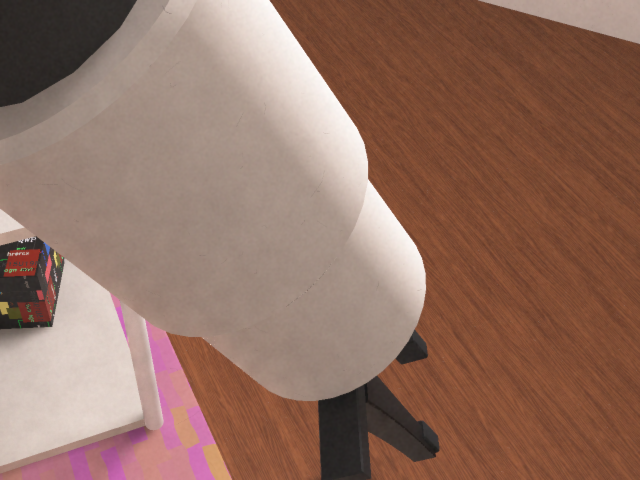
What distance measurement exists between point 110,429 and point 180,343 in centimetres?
129.1

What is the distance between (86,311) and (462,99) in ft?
6.84

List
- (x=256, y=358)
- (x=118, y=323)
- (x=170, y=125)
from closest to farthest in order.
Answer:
(x=170, y=125) < (x=256, y=358) < (x=118, y=323)

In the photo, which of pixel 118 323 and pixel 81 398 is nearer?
pixel 81 398

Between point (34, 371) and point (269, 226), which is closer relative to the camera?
point (269, 226)

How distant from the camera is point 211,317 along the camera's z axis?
0.675 feet

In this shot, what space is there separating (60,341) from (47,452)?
0.387ft

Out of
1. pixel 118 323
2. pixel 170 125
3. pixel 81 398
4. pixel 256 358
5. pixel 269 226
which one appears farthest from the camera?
pixel 118 323

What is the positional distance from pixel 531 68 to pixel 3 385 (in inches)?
95.33

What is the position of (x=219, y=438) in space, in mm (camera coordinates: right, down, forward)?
(-209, 414, 1849)

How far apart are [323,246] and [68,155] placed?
6.6cm

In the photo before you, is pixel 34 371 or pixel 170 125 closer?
pixel 170 125

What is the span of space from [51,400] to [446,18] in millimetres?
2609

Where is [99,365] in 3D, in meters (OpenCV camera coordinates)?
(-0.199, 0.113, 0.801)

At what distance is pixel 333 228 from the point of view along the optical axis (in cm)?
20.5

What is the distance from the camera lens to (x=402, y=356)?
0.33 m

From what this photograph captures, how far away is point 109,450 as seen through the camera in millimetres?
748

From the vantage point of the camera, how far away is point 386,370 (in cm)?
198.5

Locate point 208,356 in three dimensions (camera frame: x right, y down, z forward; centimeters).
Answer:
(-25.2, 26.3, 200.6)

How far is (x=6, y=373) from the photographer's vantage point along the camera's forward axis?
2.601 ft

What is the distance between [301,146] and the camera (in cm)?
19.1

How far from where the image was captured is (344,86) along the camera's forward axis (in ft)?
9.19

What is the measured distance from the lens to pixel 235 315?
206 millimetres
